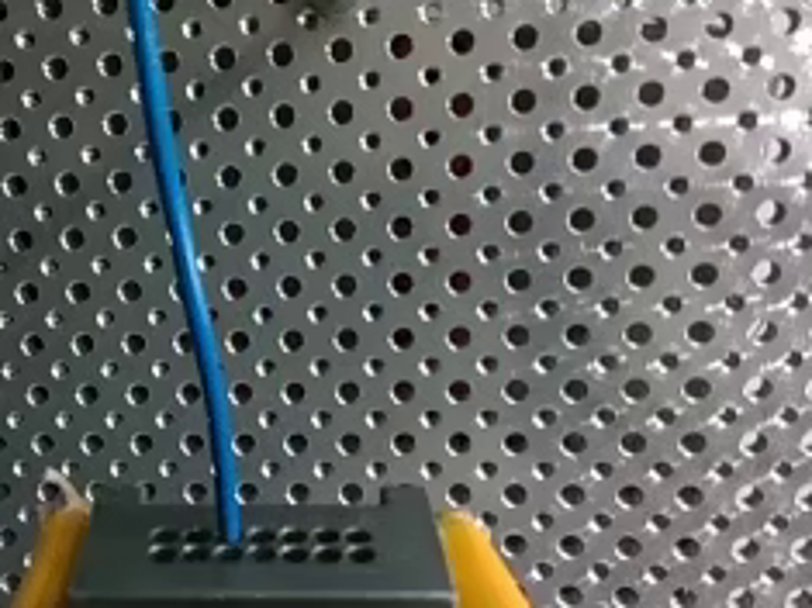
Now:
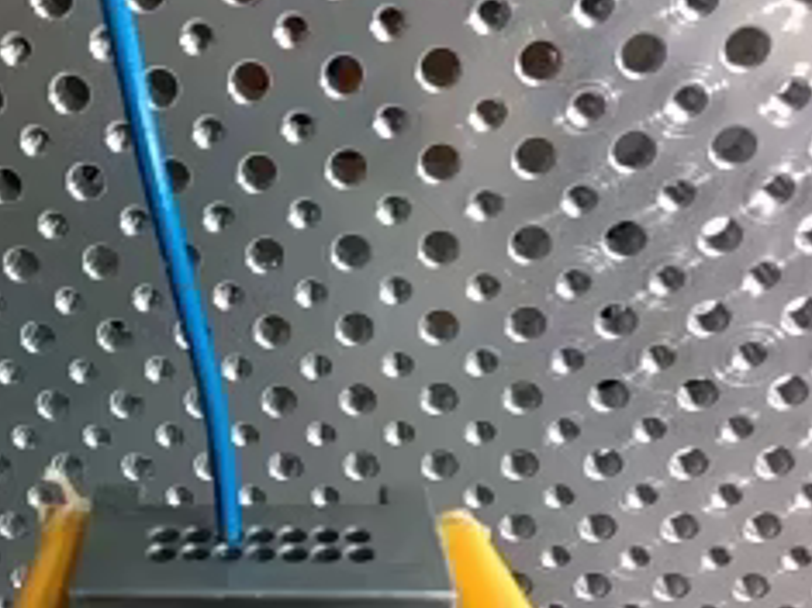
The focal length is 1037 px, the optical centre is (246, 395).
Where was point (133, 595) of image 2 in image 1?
moved
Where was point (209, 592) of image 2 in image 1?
moved
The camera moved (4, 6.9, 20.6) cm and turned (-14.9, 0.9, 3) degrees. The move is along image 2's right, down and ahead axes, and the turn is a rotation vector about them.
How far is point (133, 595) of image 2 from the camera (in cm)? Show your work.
In image 1: it moved, so can't triangulate
Depth ≈ 10.5 cm
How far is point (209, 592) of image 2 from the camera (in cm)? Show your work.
In image 1: it moved, so can't triangulate
Depth ≈ 10.5 cm
